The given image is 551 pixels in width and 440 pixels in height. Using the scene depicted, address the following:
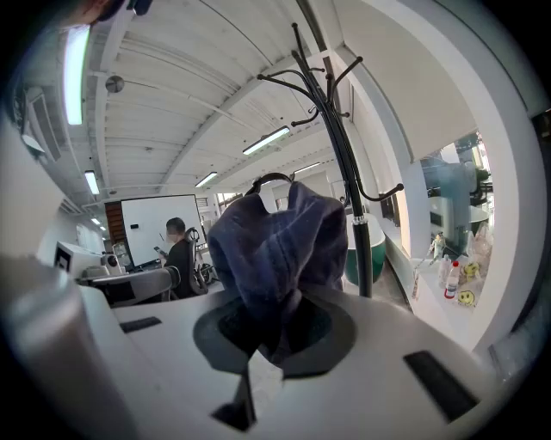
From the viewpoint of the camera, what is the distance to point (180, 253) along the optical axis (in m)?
1.137

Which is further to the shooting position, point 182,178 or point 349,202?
point 182,178

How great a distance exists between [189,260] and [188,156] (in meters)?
2.736

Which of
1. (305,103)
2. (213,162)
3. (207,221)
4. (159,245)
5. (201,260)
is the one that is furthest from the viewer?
(207,221)

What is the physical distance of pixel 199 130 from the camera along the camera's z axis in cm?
197.8

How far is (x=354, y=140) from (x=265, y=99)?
6.254ft

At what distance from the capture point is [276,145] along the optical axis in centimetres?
306.3

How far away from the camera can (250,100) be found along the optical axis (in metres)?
1.712

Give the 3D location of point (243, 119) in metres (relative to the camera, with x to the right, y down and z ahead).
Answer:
(-0.635, -1.883, 2.108)

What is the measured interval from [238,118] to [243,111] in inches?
7.20

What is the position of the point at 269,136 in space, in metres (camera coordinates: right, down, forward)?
(-0.132, -1.656, 2.409)

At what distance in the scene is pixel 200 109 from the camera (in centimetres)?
155.8

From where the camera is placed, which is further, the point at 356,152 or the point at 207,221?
the point at 207,221

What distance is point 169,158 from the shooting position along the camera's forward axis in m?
2.472

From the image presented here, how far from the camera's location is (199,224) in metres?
2.120

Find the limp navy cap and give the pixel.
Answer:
(275,250)

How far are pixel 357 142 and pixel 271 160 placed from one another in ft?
8.949

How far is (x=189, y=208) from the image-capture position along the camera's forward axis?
6.682 feet
